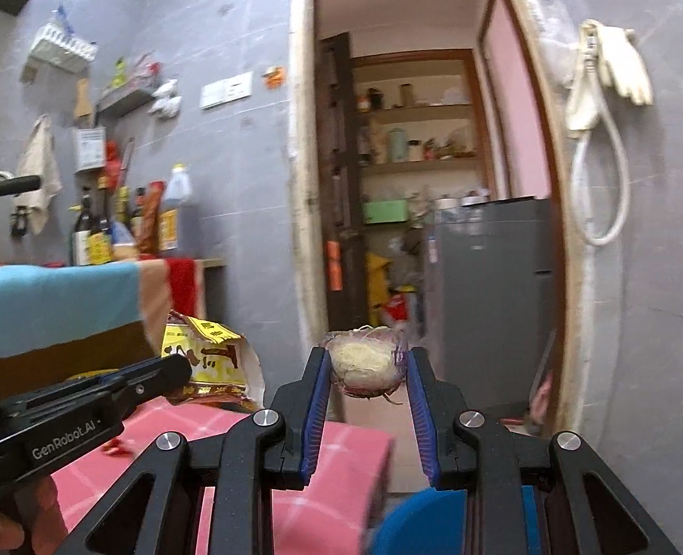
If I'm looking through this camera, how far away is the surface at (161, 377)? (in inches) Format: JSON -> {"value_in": 5.9}
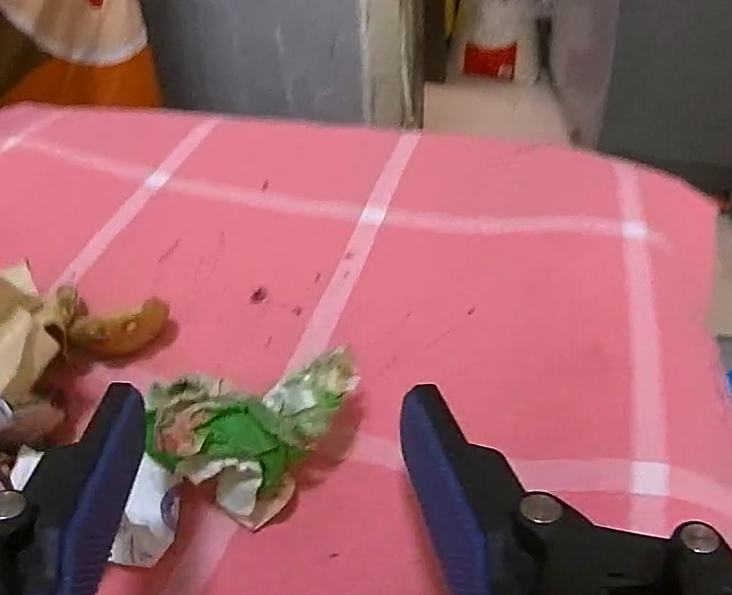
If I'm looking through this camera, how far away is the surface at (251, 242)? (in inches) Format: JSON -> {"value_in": 8.7}
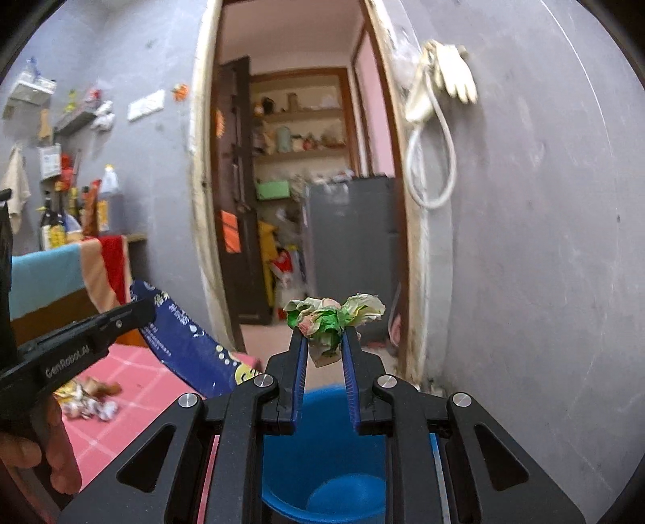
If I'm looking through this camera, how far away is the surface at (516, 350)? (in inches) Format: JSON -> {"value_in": 17.8}
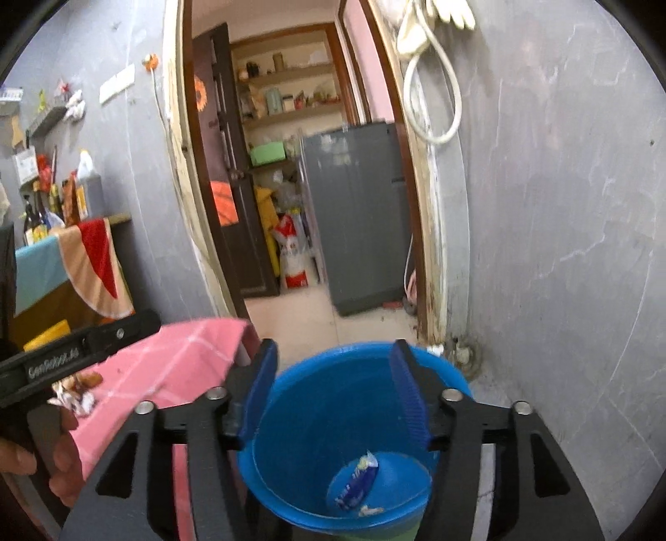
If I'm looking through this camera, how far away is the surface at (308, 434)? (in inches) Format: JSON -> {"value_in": 13.7}
